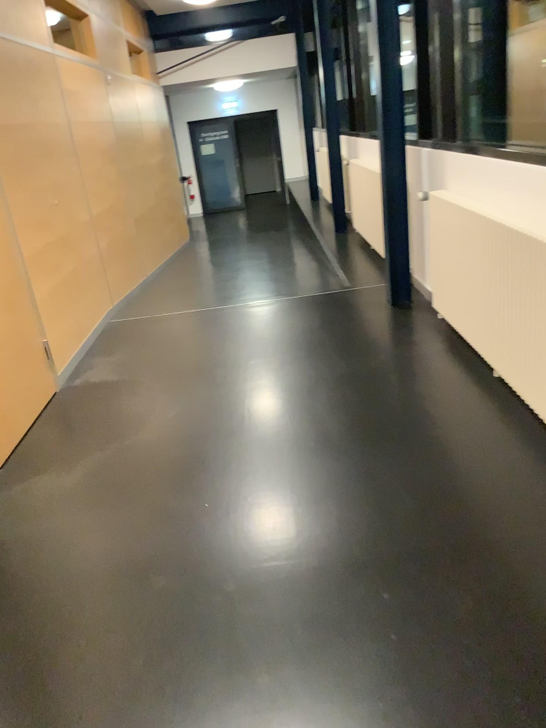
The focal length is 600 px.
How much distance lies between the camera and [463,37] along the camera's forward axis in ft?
12.6

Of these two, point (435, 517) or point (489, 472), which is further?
point (489, 472)

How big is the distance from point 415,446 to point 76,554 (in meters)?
1.43

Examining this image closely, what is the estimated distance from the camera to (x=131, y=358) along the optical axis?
4078 mm

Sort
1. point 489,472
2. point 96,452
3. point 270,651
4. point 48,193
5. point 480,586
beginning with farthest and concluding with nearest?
point 48,193 > point 96,452 > point 489,472 > point 480,586 > point 270,651

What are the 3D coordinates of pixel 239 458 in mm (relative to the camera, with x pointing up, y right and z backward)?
(-457, -147, -2713)

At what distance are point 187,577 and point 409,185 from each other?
3240 millimetres

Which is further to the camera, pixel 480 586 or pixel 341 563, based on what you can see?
pixel 341 563

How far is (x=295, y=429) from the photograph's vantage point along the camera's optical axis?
288 cm

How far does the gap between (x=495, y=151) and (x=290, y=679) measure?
8.15 feet

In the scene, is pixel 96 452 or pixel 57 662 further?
pixel 96 452

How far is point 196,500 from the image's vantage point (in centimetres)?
245

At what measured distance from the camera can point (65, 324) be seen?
4098 mm

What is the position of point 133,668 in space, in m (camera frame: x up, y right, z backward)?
(-0.88, -0.39, -1.71)

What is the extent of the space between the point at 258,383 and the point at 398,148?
1866 millimetres

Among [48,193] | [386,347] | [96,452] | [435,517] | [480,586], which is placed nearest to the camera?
[480,586]

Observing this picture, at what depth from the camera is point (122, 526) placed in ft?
7.71

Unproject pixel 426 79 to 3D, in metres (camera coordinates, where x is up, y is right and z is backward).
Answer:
(1.89, 1.06, -4.14)

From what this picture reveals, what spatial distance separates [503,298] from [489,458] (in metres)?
0.74

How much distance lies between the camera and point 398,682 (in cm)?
155

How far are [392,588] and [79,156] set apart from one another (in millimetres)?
4309

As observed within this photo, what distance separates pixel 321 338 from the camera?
397 centimetres

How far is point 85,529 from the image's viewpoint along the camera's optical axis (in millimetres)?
2357
